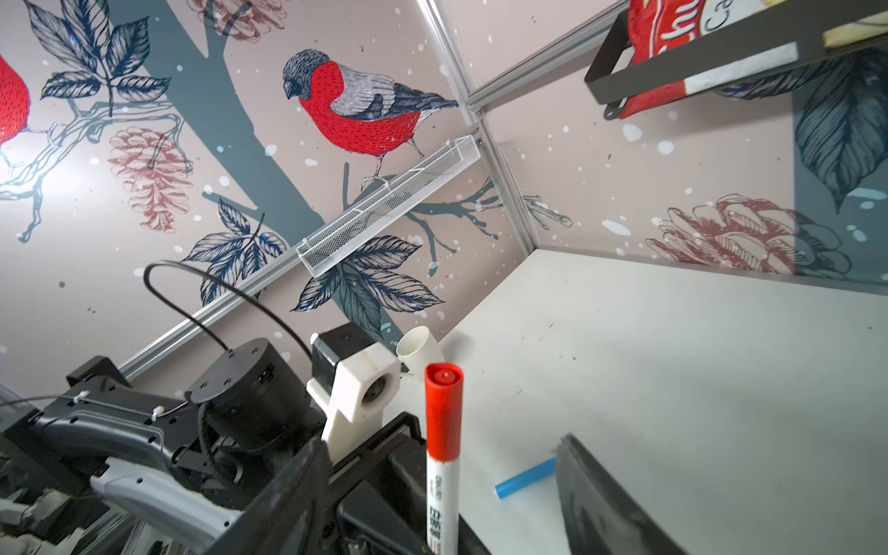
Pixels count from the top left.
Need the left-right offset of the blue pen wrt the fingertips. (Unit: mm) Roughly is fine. right: 133 mm
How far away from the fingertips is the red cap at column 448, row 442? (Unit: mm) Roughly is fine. approximately 21 mm
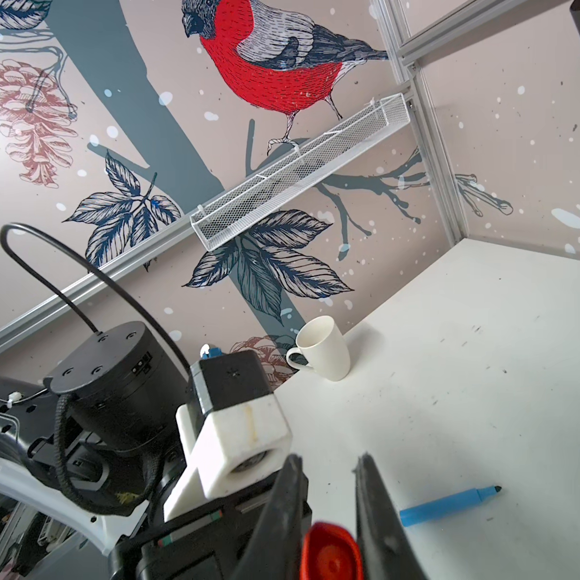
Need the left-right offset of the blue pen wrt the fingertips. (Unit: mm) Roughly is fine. right: 153 mm
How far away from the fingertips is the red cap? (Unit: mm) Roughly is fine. approximately 30 mm
